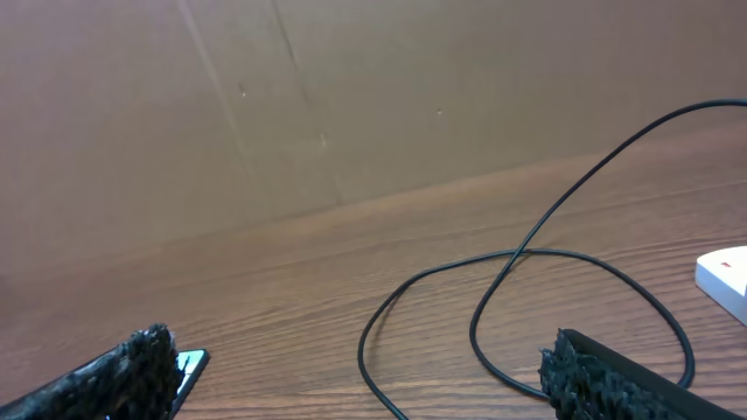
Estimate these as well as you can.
the white adapter horizontal offset from tool tip (metres; positive means right) ... 0.26
remaining stroke from the jaw tips to the white adapter (metres) ... 0.17
